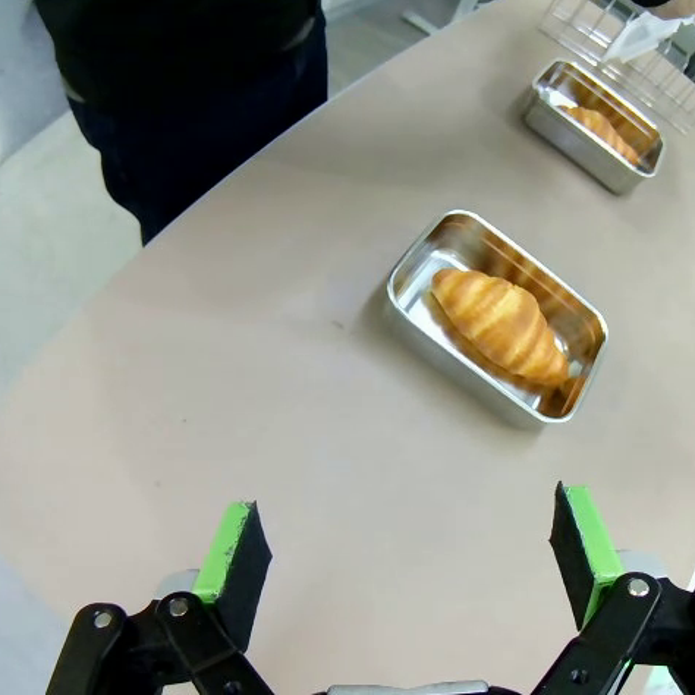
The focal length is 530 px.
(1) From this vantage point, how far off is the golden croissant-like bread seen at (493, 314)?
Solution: about 43.8 cm
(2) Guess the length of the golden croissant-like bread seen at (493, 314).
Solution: about 12.2 cm
